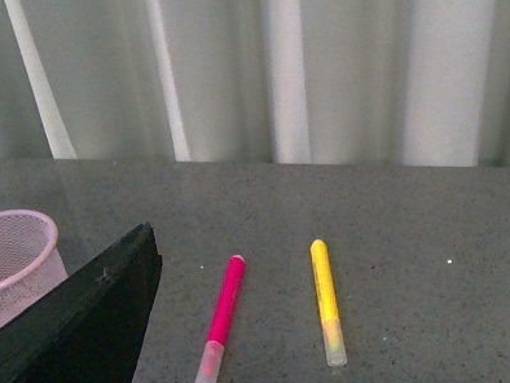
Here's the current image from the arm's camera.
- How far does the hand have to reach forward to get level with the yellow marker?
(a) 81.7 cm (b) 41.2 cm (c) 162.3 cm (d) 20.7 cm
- d
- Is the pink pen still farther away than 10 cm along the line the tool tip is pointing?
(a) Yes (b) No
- a
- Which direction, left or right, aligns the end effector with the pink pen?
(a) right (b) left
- b
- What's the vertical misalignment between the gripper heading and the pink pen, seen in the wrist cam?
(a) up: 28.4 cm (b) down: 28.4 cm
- b
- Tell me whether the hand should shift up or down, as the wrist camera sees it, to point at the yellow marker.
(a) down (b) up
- a
